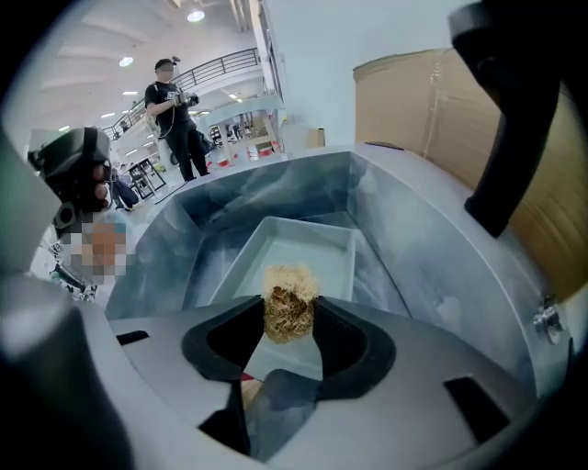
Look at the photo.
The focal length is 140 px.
how far away is the point @ column 290, row 304 from the camera in this shot
No need to be exact. Don't use digits.
Answer: Ninety-one millimetres
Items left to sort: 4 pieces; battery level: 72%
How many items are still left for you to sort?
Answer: There are 4 pieces left to sort.
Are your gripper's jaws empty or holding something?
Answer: They are holding a rough, tan and brown object.
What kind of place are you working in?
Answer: A large, bright indoor workspace
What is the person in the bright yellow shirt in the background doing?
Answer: The person standing in the background is wearing a black shirt, not a yellow one, and is holding something in their hands.
